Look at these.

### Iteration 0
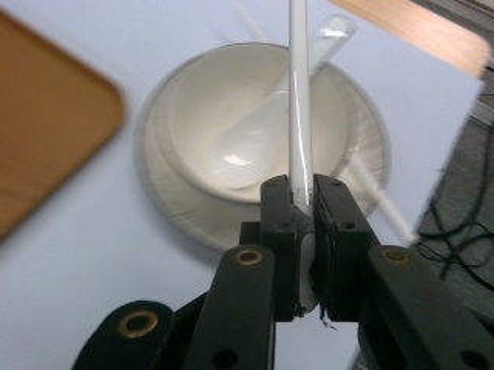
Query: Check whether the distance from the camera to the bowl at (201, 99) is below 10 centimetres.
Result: No
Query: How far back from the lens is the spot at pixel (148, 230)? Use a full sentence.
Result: The camera is separated from the spot at pixel (148, 230) by 24.5 centimetres.
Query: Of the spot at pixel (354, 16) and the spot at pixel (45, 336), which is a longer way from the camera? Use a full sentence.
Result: Seen from the camera, of the spot at pixel (354, 16) and the spot at pixel (45, 336) the further one is the spot at pixel (354, 16).

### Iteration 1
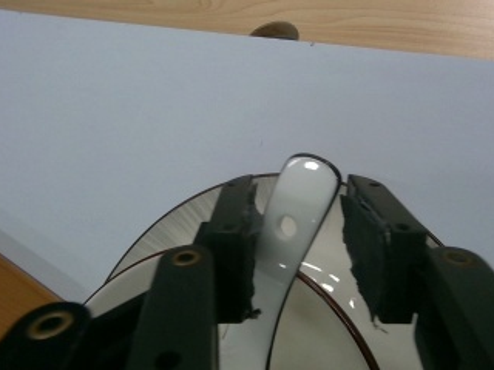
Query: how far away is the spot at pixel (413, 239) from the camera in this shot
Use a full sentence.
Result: The spot at pixel (413, 239) is at a depth of 7.0 centimetres.
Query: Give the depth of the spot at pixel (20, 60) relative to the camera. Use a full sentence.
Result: The z-distance from the camera to the spot at pixel (20, 60) is 37.9 centimetres.
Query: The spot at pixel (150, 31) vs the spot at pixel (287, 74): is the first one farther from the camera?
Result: Yes

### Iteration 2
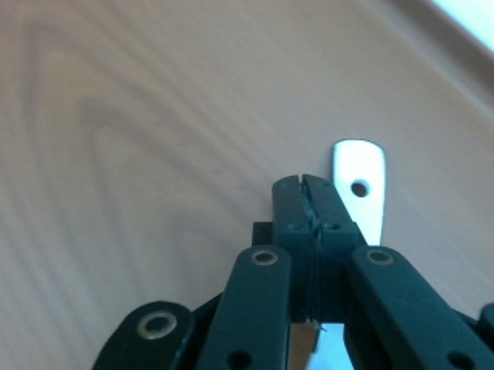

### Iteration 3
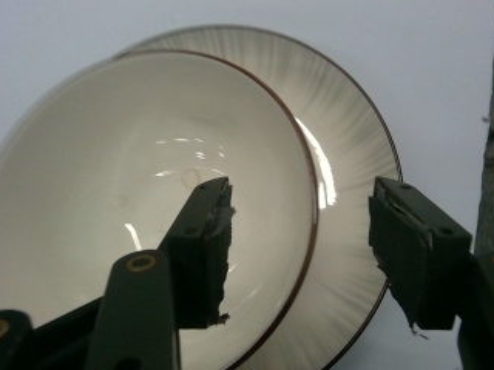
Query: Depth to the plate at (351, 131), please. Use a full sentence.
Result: The z-distance from the camera to the plate at (351, 131) is 16.0 centimetres.
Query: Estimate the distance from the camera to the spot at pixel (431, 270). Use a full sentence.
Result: The spot at pixel (431, 270) has a depth from the camera of 6.8 centimetres.
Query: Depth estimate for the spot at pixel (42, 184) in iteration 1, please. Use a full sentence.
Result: The z-distance from the camera to the spot at pixel (42, 184) in iteration 1 is 27.5 centimetres.
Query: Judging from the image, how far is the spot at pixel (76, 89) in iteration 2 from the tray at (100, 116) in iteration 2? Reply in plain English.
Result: Straight-line distance, the spot at pixel (76, 89) in iteration 2 to the tray at (100, 116) in iteration 2: 1.8 centimetres.
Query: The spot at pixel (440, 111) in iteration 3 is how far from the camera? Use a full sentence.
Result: From the lens, the spot at pixel (440, 111) in iteration 3 is about 17.4 centimetres away.
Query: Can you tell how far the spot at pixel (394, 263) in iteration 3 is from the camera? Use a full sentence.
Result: The distance from the camera to the spot at pixel (394, 263) in iteration 3 is 8.3 centimetres.
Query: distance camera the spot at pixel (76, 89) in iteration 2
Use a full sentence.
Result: Along the camera's viewing axis, the spot at pixel (76, 89) in iteration 2 is 14.4 centimetres out.
